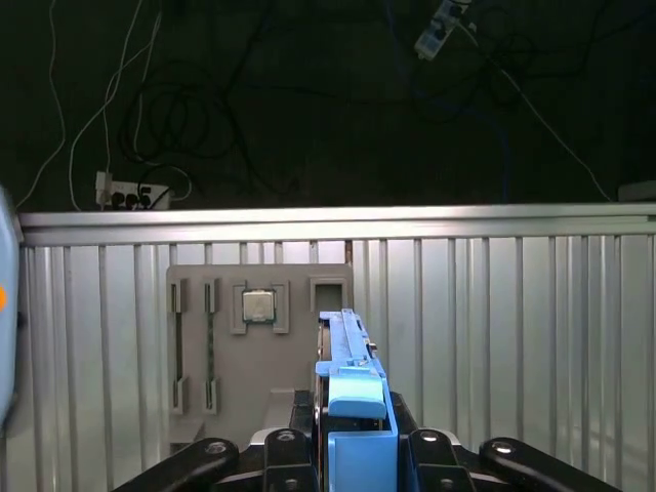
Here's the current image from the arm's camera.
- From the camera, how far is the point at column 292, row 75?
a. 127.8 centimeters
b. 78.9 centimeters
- a. 127.8 centimeters
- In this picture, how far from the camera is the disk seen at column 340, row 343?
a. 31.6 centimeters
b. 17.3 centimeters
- b. 17.3 centimeters
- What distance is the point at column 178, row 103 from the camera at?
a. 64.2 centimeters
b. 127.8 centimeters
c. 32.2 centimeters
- b. 127.8 centimeters
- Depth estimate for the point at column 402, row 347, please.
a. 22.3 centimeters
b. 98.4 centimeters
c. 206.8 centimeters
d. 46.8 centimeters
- d. 46.8 centimeters
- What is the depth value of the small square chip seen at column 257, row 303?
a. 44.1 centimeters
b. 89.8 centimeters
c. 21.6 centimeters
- a. 44.1 centimeters
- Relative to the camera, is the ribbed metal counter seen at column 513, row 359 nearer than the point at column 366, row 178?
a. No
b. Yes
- b. Yes
